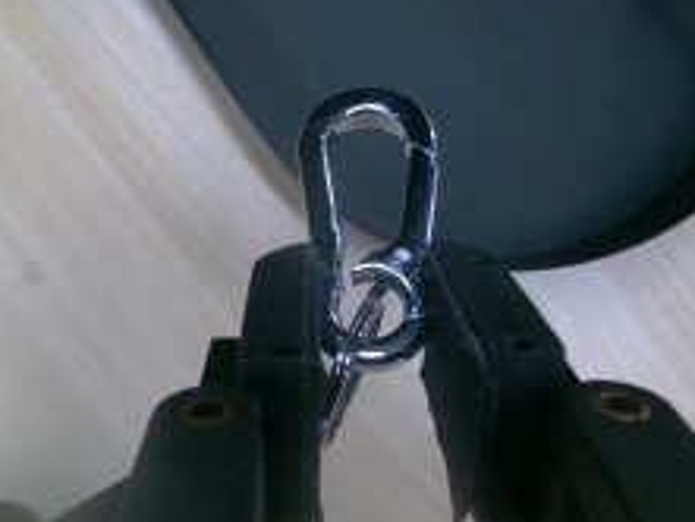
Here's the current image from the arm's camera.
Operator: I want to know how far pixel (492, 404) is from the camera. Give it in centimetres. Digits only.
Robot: 7.7
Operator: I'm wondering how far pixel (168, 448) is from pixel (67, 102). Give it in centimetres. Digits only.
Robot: 15.7
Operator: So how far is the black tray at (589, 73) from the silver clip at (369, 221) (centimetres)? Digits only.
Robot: 7.7
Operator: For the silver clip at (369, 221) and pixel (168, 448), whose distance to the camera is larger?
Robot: silver clip at (369, 221)
